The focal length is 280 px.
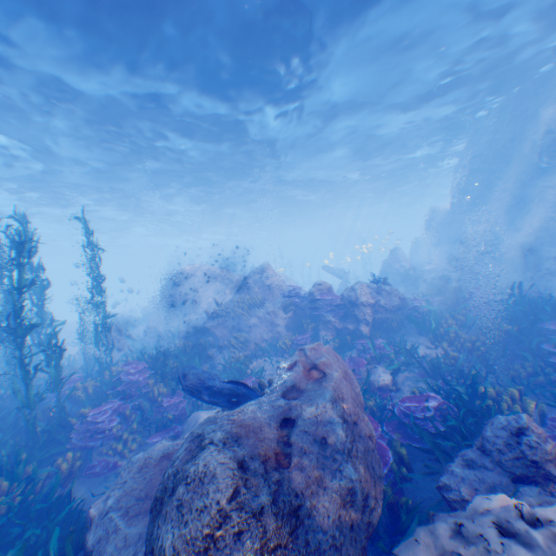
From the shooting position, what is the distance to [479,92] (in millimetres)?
15438

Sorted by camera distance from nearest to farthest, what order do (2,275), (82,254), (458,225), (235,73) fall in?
(2,275), (235,73), (458,225), (82,254)

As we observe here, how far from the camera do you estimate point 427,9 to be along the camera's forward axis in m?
9.88

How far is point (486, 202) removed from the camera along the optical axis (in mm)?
19375

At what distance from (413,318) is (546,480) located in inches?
259

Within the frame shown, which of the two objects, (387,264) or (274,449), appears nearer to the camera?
(274,449)

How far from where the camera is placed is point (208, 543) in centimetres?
269

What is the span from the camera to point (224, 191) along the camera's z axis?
27.4 metres

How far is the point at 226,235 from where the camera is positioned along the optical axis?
55062 mm

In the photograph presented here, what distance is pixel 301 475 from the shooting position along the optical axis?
12.2 feet

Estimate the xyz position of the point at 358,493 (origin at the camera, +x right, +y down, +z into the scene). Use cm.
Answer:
(111, 297, 384)

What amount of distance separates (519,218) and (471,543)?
2107 cm

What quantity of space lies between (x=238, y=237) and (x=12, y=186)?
4043 centimetres

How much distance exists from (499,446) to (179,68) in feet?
49.3

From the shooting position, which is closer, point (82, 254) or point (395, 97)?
point (395, 97)

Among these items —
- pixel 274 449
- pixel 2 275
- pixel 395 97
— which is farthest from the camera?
pixel 395 97

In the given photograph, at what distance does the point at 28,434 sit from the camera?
24.8ft

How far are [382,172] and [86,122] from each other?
2407 centimetres

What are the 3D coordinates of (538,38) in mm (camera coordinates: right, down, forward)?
(11129, -10237, 11891)

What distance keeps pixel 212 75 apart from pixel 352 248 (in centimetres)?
4702

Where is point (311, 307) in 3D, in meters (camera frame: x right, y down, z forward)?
(1.41, 1.23, 11.70)

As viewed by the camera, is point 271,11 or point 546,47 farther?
point 546,47

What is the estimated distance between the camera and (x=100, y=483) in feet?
23.0
